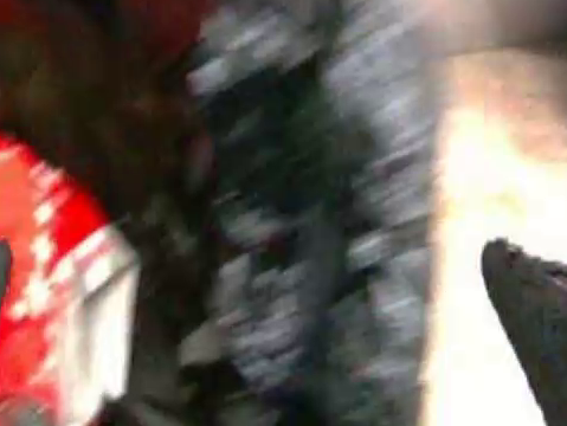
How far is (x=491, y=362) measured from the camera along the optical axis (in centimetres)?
65.1

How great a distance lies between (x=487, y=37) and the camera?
110.0 centimetres

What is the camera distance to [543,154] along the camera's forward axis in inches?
38.56

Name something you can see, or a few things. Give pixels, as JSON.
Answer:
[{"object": "red snack bag", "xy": [39, 294]}]

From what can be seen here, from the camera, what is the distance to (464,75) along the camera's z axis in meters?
1.047

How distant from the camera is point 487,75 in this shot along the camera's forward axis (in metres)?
1.079

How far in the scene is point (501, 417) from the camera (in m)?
0.608

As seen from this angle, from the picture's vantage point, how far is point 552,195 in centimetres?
91.3

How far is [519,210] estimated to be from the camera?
2.807 feet
